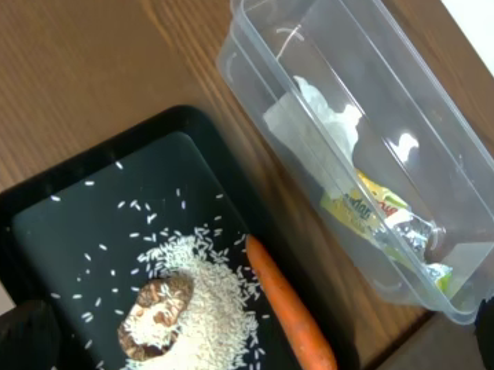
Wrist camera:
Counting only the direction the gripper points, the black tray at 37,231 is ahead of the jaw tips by 21.1 centimetres.
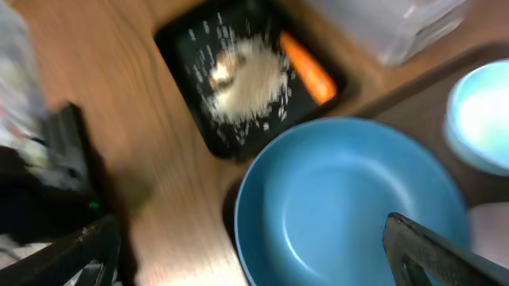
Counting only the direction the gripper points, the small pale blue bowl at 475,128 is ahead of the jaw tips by 19.3 centimetres.
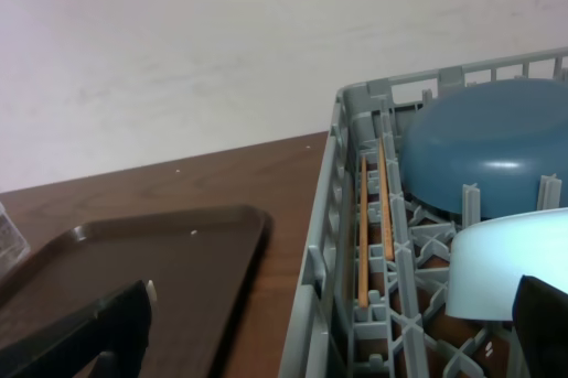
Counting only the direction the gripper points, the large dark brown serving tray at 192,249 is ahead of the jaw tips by 26.2 centimetres.
